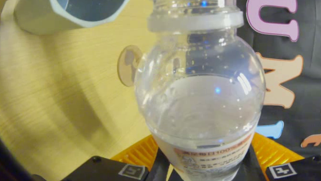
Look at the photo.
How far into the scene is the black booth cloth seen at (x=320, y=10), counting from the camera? It's 38.7 centimeters away.
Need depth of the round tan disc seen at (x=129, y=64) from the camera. I'd estimate 29.6 centimeters.
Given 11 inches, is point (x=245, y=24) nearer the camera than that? no
